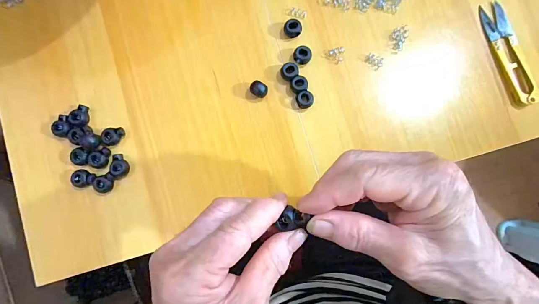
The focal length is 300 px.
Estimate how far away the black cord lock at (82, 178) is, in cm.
29.9
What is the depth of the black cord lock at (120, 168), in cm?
30.1
